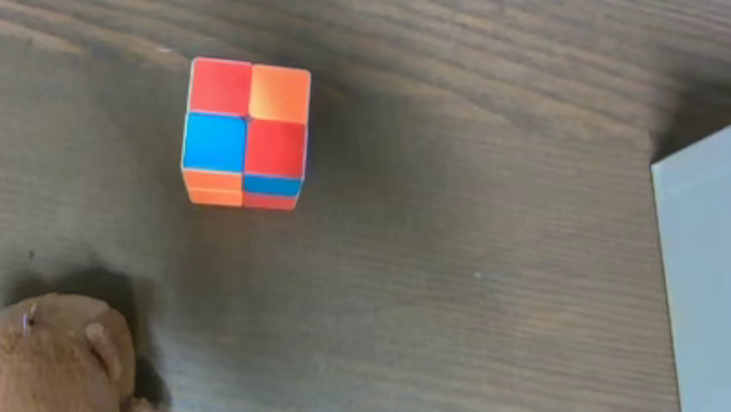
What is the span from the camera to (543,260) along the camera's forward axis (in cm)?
30.7

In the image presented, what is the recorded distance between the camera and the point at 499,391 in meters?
0.285

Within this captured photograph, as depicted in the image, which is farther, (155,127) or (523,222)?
(523,222)

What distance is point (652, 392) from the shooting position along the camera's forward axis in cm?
30.1

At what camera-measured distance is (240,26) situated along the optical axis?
1.006 ft

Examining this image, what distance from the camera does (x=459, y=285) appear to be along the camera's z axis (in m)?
0.294

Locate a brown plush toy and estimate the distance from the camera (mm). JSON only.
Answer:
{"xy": [48, 403], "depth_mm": 174}

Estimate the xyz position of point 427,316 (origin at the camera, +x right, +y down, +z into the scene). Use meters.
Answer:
(0.029, 0.054, 0.287)

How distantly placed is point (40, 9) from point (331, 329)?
0.703 ft

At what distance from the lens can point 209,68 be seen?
0.243m

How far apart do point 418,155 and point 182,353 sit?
0.498ft

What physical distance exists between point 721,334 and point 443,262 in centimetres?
12.6

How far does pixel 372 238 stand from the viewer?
29.1 centimetres

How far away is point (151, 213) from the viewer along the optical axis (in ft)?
0.889

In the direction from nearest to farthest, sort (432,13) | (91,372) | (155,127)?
(91,372) < (155,127) < (432,13)

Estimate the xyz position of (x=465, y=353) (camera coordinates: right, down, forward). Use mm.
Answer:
(48, 71, 286)

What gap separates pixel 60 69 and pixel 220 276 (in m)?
0.129

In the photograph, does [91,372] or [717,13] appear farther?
[717,13]
